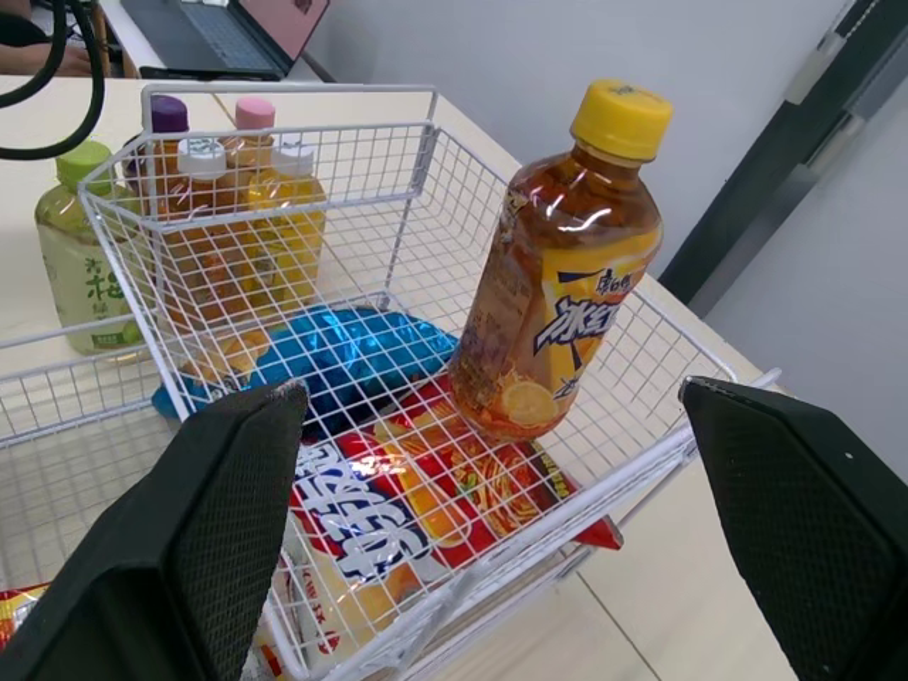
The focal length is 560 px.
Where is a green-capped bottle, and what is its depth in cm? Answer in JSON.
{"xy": [87, 290], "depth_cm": 35.5}
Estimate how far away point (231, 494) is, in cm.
6.9
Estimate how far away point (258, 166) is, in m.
0.37
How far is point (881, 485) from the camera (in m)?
0.06
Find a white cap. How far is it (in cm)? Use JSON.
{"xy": [200, 155], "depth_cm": 34.5}
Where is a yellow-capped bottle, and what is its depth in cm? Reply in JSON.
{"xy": [578, 237], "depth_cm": 19.8}
